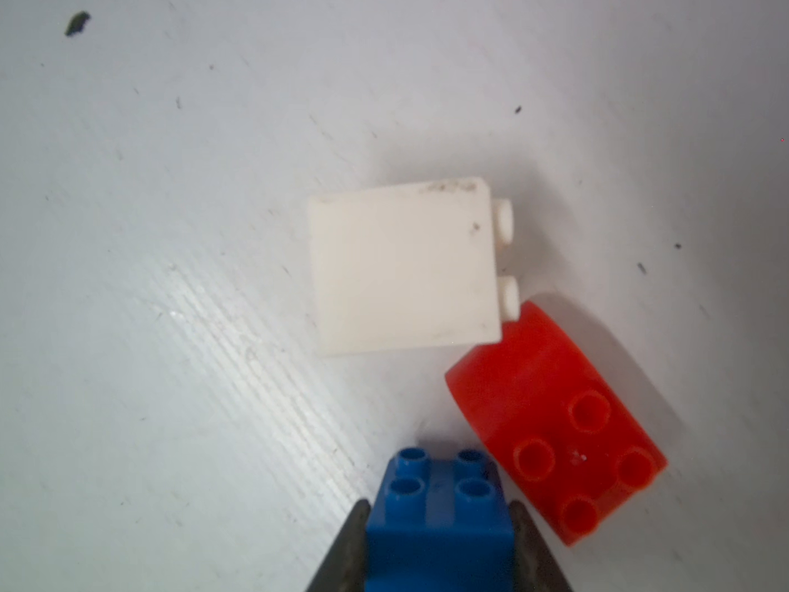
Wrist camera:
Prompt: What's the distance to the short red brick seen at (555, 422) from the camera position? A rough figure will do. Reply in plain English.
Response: Along the camera's viewing axis, the short red brick seen at (555, 422) is 9 centimetres out.

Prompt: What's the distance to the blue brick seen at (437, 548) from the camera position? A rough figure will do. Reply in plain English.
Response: Along the camera's viewing axis, the blue brick seen at (437, 548) is 7 centimetres out.

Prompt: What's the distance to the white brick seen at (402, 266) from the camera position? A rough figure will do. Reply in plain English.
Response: Along the camera's viewing axis, the white brick seen at (402, 266) is 8 centimetres out.

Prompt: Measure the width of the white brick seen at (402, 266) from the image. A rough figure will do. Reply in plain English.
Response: The width across the white brick seen at (402, 266) works out to 4 centimetres.

